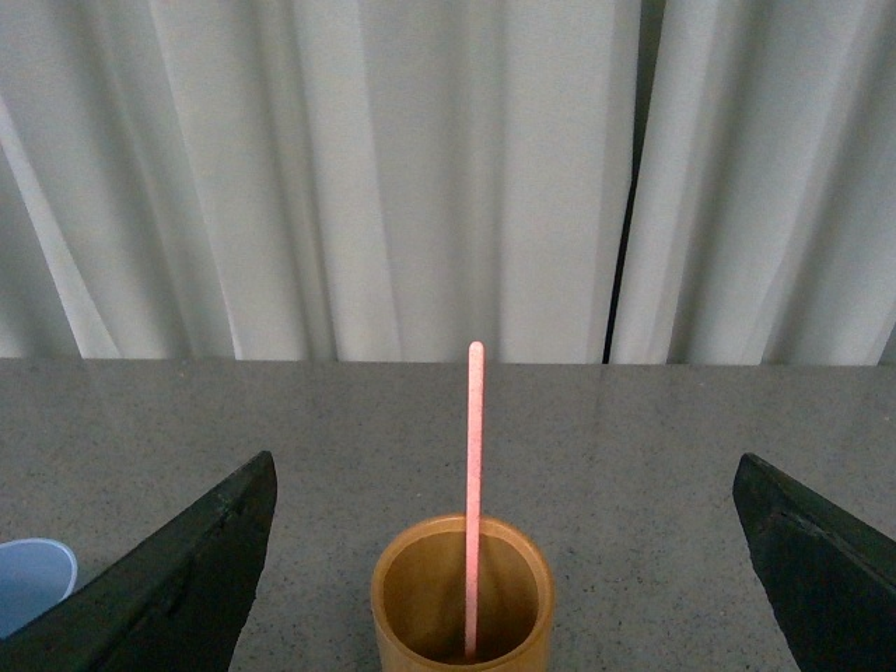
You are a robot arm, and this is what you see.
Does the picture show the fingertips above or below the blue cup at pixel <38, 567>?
Above
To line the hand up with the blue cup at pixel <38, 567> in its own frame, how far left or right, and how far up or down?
Left 0.227 m and down 0.182 m
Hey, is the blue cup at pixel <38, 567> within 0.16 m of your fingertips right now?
No
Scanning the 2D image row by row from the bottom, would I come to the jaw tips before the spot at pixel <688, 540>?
No
